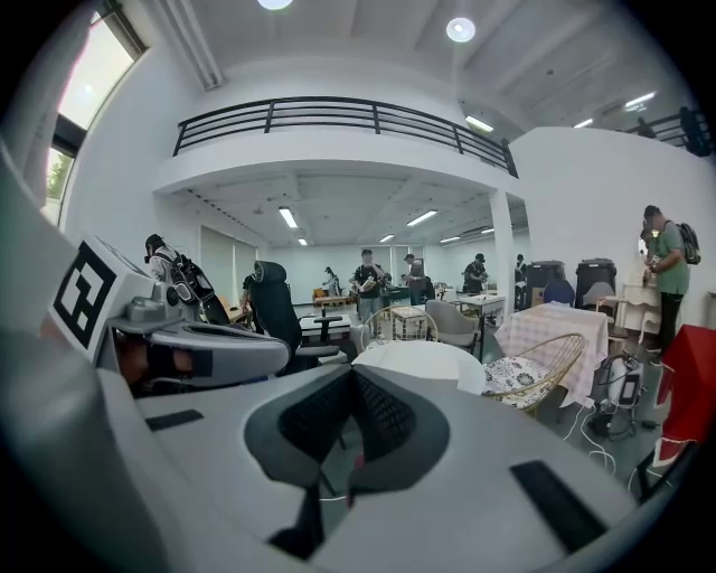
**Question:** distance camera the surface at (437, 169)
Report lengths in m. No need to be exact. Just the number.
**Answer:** 1.9

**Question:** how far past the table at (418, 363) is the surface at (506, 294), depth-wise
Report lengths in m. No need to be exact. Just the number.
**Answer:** 1.9

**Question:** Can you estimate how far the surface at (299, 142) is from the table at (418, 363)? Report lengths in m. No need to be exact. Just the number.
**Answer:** 2.4

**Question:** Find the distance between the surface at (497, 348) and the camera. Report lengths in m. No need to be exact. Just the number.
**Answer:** 2.0

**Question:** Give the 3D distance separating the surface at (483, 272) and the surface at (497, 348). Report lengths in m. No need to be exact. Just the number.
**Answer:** 2.4

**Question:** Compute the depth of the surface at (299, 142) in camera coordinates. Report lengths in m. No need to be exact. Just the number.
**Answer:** 1.6

